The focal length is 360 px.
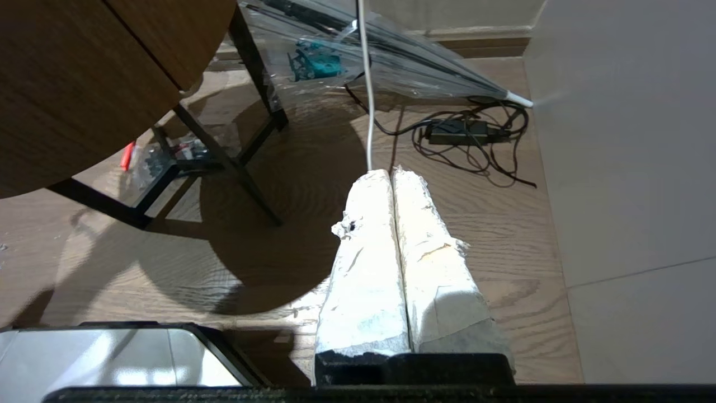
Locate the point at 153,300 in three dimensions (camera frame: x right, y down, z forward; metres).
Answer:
(-0.387, 0.180, 0.675)

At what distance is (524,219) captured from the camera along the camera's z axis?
2.153ft

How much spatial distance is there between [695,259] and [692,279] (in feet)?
0.07

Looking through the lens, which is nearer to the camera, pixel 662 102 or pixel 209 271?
pixel 662 102

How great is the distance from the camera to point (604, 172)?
0.49 metres

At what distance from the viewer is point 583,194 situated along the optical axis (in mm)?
545

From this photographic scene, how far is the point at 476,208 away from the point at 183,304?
0.58m

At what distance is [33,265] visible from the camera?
715mm

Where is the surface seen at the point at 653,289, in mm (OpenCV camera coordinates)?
(342, 96, 406)

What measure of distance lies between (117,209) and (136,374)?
0.33 meters

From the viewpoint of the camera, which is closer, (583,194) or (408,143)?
(583,194)

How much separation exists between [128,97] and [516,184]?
630 millimetres

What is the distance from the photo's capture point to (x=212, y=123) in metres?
0.79

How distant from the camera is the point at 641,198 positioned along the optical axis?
0.42 metres

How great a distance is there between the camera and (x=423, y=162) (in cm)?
70.9

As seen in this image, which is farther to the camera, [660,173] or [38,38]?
[660,173]

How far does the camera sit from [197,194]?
725 mm

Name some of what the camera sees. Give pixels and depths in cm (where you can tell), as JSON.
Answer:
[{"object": "wooden floor", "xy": [313, 167], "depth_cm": 72.5}, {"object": "white cable", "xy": [372, 120]}, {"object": "black power adapter", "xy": [456, 133], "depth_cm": 71.3}]
